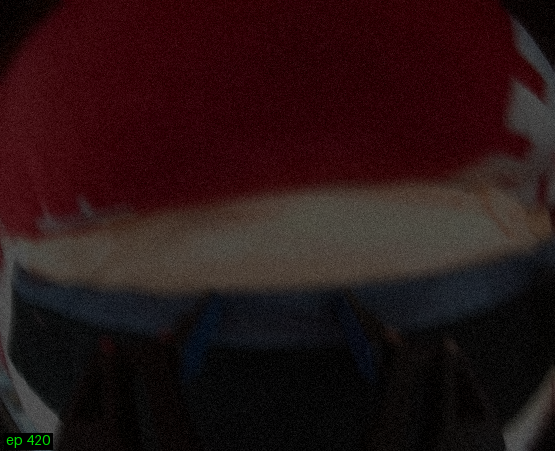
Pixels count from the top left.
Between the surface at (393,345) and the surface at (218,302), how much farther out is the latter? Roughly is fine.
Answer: 4 cm.
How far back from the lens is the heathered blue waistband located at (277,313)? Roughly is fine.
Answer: 11 cm.
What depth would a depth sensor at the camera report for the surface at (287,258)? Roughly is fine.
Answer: 11 cm.
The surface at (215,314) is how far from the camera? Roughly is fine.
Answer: 10 cm.
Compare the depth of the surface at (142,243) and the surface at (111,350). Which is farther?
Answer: The surface at (142,243).
